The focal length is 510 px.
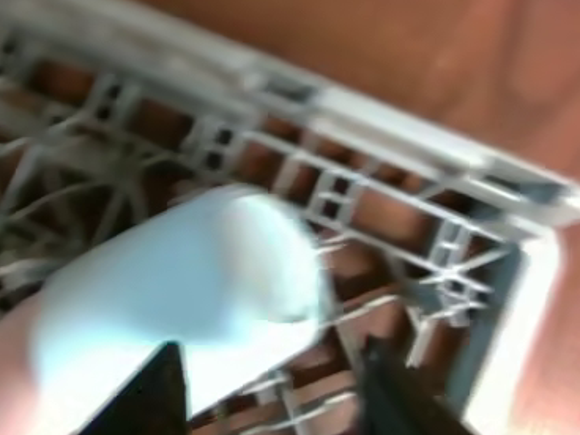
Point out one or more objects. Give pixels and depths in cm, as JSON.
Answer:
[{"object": "cup", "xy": [158, 295], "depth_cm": 15.0}, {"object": "rack", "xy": [396, 122], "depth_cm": 18.8}]

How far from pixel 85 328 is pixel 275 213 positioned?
0.070 m

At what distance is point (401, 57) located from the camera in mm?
292

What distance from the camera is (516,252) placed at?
26.2cm

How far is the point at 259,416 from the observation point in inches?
10.92

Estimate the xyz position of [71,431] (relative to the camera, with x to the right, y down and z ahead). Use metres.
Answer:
(-0.078, 0.076, 0.180)

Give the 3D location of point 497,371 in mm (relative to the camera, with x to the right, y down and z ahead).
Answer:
(99, 74, 253)

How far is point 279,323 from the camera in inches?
5.67

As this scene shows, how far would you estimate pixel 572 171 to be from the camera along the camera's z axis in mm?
288

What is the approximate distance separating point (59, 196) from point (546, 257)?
249mm

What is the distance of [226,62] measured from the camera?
190 millimetres

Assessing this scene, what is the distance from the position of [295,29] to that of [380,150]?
0.112 m

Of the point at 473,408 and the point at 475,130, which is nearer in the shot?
the point at 473,408

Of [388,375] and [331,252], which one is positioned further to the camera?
[331,252]

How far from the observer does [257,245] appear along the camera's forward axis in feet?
0.491

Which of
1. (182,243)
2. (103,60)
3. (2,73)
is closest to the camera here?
(182,243)

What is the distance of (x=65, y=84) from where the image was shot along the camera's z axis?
28.4 centimetres

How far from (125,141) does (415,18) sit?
0.585ft
